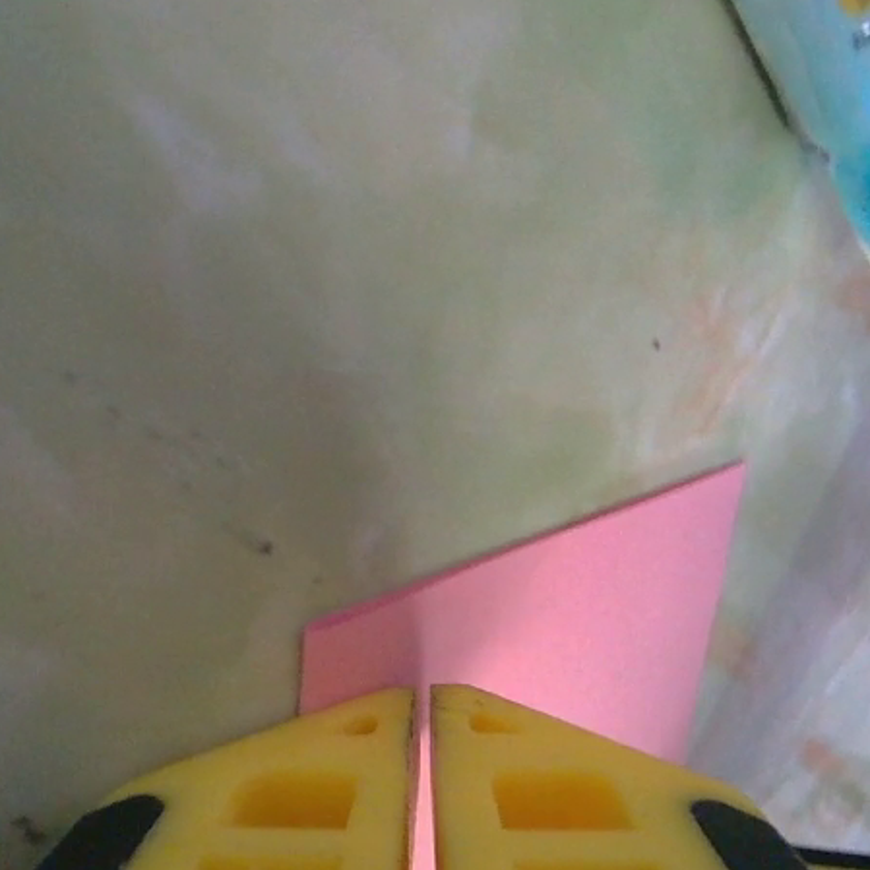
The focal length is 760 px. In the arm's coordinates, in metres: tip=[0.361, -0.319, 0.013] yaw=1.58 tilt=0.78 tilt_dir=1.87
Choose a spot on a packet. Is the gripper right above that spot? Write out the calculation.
Packet: pixel (869, 107)
Spot straight below the gripper: (421, 673)
Gap right in the picture: about 0.056 m
Gap up in the picture: about 0.067 m
Picture right, in the arm's axes = (cos(yaw), sin(yaw)) = (cos(1.58), sin(1.58)) = (-0.009, 1.000)
Picture up, in the arm's axes = (-sin(yaw), cos(yaw)) = (-1.000, -0.009)
Move = gap right * picture right + gap up * picture up = 0.056 * (-0.009, 1.000) + 0.067 * (-1.000, -0.009) = (-0.068, 0.055) m
New position = tip + move = (0.361, -0.319) + (-0.068, 0.055) = (0.293, -0.264) m
Length of the move = sqrt((-0.068)^2 + 0.055^2) = 0.087 m
Lined up (within 0.02 m)? 0.087 >= 0.02, so no
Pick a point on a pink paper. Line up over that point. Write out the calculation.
Pink paper: pixel (568, 591)
Spot straight below the gripper: (421, 673)
Gap right in the picture: about 0.027 m
Gap up in the picture: about 0.002 m
Picture right, in the arm's axes = (cos(yaw), sin(yaw)) = (cos(1.58), sin(1.58)) = (-0.009, 1.000)
Picture up, in the arm's axes = (-sin(yaw), cos(yaw)) = (-1.000, -0.009)
Move = gap right * picture right + gap up * picture up = 0.027 * (-0.009, 1.000) + 0.002 * (-1.000, -0.009) = (-0.002, 0.027) m
New position = tip + move = (0.361, -0.319) + (-0.002, 0.027) = (0.359, -0.292) m
Length of the move = sqrt((-0.002)^2 + 0.027^2) = 0.027 m
Lined up before moving (within 0.02 m)? 0.027 >= 0.02, so no
